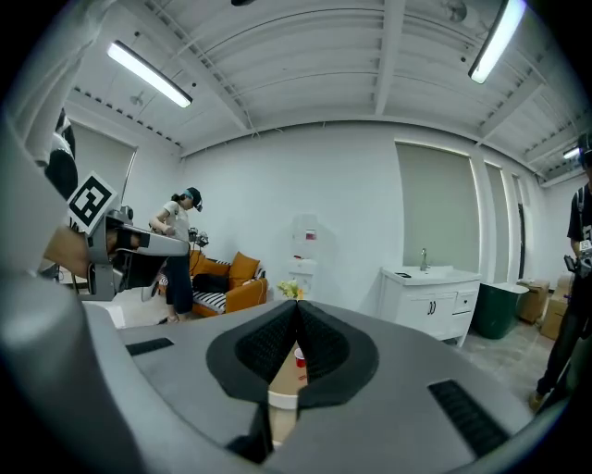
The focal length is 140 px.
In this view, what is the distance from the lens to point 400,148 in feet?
4.907

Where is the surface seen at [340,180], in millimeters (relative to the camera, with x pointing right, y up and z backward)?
(537, 638, -1627)

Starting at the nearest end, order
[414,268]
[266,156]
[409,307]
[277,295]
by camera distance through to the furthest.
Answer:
[409,307] < [414,268] < [277,295] < [266,156]

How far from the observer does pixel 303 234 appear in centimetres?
141.5

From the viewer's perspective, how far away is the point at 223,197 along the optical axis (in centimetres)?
208.9

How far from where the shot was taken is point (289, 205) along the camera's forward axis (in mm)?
1773

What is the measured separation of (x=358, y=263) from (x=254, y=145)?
7.523 feet

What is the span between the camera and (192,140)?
221.6 cm

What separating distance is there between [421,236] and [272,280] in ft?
6.379

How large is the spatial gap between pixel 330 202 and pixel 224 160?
199.6 cm

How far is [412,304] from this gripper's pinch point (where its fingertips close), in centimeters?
137.9

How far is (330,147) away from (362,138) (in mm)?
457

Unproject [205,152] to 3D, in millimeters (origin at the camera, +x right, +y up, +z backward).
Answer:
(-1875, 1639, -2365)

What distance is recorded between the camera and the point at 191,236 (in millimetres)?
1298

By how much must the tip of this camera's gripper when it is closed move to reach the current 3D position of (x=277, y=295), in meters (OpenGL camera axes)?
(-0.241, -0.774, -1.613)

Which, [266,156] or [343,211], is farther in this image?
[266,156]

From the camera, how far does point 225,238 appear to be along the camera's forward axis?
2013mm

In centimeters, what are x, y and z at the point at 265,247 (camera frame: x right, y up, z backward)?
(-42.3, -20.6, -181.7)

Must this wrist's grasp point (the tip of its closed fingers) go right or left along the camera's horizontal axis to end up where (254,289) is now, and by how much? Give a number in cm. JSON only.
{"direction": "left", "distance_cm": 46.1}

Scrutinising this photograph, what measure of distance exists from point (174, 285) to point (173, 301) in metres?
0.177

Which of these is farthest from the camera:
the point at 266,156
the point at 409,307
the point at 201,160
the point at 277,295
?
the point at 201,160

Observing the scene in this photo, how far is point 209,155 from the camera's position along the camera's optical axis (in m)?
2.315

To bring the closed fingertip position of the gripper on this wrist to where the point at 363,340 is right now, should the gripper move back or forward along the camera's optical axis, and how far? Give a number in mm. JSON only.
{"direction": "back", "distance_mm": 49}

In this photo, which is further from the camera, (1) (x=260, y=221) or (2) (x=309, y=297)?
(1) (x=260, y=221)

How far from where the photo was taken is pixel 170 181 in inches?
92.75

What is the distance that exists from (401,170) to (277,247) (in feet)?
6.198

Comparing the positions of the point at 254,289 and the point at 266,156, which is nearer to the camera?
the point at 254,289
